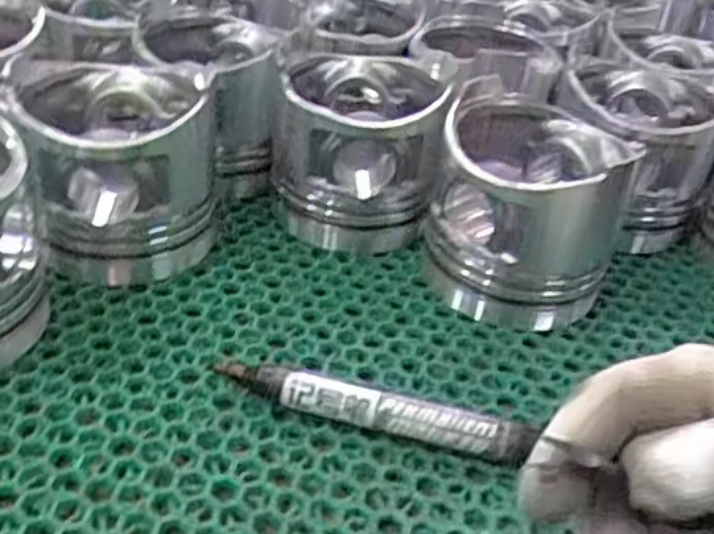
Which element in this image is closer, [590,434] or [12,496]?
[590,434]

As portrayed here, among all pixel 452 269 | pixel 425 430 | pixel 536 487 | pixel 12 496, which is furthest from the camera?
pixel 452 269

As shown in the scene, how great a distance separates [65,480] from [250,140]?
213 mm

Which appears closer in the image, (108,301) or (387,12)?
(108,301)

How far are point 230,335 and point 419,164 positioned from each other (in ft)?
0.404

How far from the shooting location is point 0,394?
30.4 centimetres

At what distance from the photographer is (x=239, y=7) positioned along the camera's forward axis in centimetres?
50.1

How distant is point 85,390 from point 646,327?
259mm

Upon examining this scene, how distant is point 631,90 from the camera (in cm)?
44.7

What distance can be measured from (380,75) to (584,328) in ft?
0.557

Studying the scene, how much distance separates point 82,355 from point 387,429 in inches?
5.16

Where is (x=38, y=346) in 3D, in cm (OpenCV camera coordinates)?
(-13.4, 3.3, 32.8)

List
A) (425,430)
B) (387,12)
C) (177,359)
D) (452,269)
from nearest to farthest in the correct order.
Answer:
(425,430)
(177,359)
(452,269)
(387,12)

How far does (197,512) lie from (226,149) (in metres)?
0.216

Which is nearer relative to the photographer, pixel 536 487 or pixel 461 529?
pixel 536 487

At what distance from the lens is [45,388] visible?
310mm

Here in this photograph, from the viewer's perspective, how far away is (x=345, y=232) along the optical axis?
1.310 ft

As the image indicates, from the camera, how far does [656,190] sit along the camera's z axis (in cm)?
40.7

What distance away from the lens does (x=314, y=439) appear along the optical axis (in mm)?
304

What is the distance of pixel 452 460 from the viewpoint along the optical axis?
0.995 ft

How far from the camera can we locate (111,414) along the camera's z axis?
302 millimetres

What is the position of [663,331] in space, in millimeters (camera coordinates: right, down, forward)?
(148, 31, 380)

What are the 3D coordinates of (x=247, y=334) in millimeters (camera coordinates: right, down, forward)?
(-49, 30, 347)
